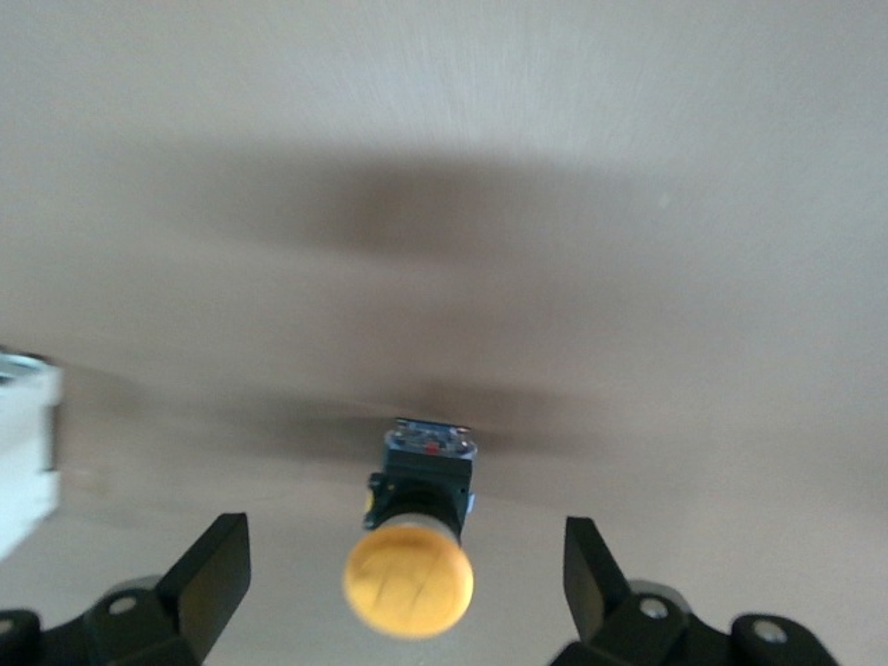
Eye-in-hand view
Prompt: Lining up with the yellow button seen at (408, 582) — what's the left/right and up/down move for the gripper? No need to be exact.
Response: Left by 1 mm, down by 10 mm.

